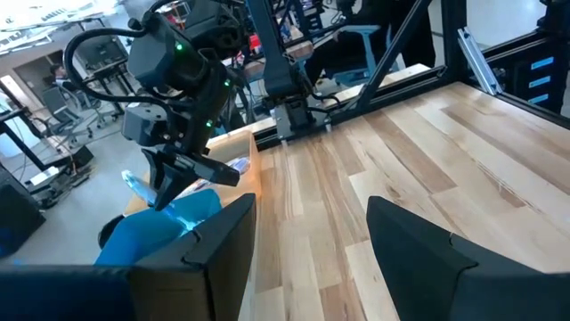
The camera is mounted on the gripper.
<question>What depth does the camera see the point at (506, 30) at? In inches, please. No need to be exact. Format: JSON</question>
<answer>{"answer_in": 108}</answer>
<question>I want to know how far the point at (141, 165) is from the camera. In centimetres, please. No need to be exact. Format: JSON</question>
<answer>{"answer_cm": 340}</answer>
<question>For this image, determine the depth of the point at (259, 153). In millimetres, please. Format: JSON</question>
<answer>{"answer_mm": 691}</answer>
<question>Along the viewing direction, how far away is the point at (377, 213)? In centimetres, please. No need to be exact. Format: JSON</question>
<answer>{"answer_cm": 10}</answer>
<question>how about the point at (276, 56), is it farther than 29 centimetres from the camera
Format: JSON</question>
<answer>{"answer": true}</answer>
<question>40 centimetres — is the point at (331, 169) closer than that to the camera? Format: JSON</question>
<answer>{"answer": false}</answer>
